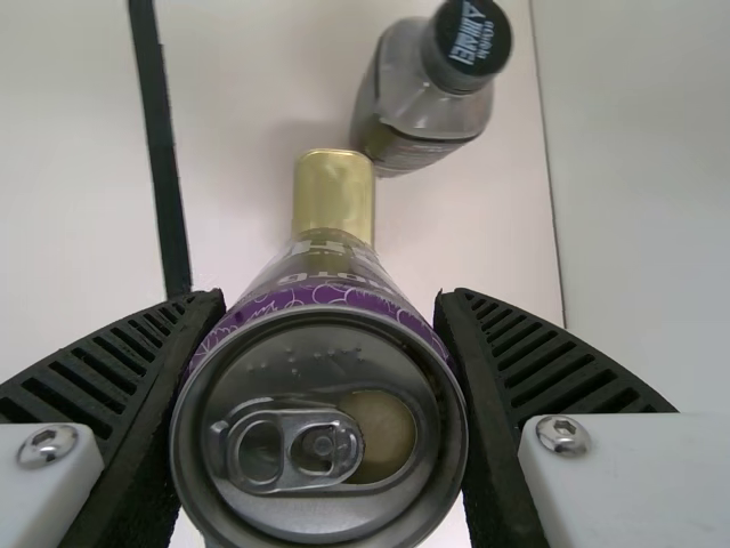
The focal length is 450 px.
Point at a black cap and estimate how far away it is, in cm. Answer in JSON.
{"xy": [468, 37], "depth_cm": 19.6}
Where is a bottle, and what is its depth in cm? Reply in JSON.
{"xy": [427, 90], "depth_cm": 22.1}
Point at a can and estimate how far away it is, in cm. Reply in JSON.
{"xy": [317, 430], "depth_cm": 7.9}
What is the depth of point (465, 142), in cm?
25.3
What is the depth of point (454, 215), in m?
0.370
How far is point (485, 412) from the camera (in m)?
0.076
